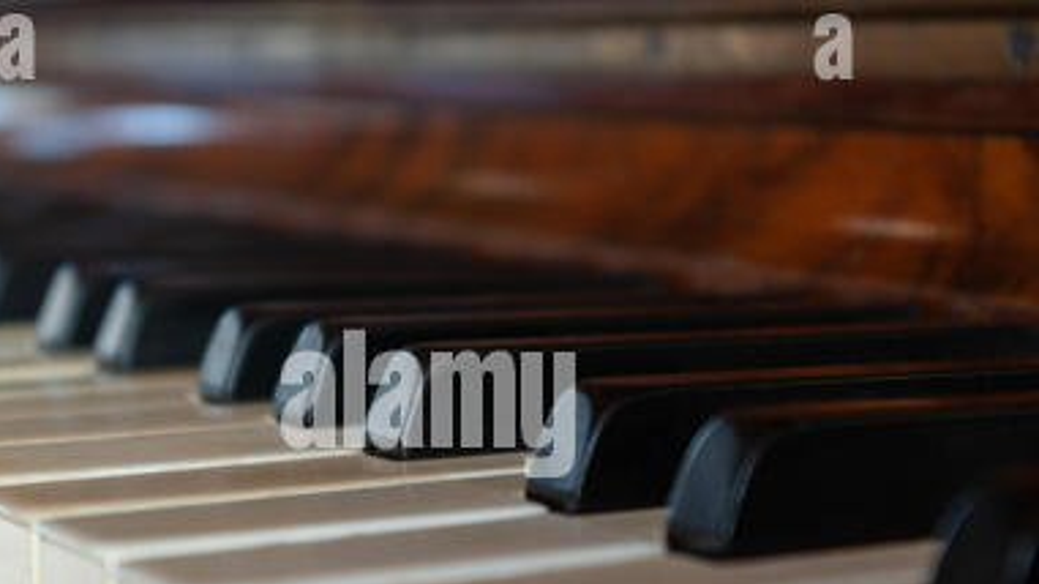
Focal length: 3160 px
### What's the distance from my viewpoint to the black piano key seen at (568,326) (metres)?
It's roughly 0.418m from the lens.

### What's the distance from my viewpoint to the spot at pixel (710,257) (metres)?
It's roughly 0.480m from the lens.

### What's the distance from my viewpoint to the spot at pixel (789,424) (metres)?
It's roughly 0.327m from the lens.

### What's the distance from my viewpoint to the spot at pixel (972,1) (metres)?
It's roughly 0.414m from the lens.

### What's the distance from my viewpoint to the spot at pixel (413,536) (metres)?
It's roughly 0.331m from the lens.

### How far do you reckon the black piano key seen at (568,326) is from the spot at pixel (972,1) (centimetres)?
Just about 6.8cm.

